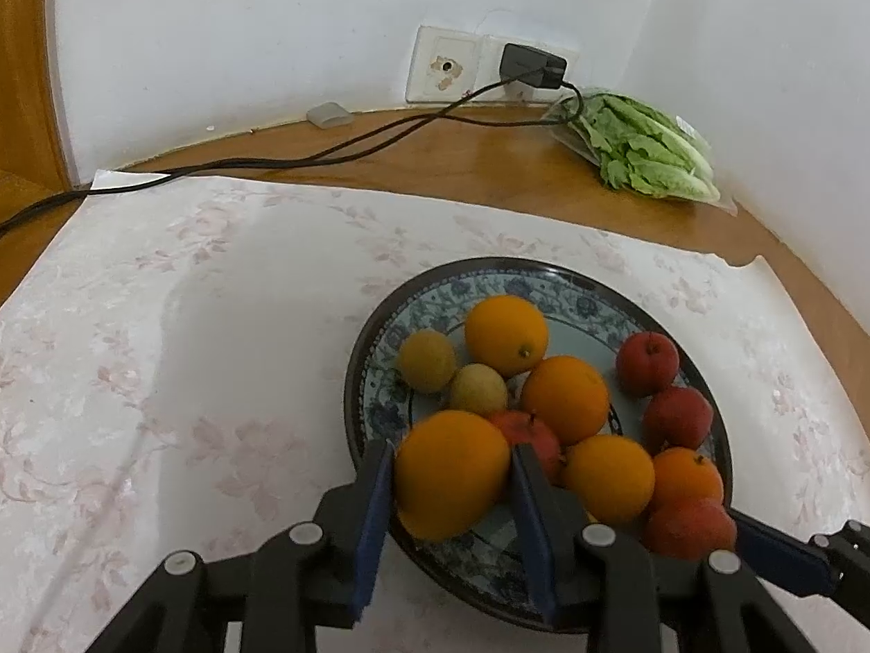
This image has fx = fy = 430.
Would shoving the blue-patterned plate at [590, 319] rightward bring it closer to the middle of the picture?
Answer:
no
Where would you grab the blue-patterned plate at [590, 319], its right or left side, to pull it in toward the middle of the image?
Answer:
left
If the goal is to get the floral cloth at [152, 397] farther from the photo's vertical midline, should I tap its left or right side?
Answer:
right
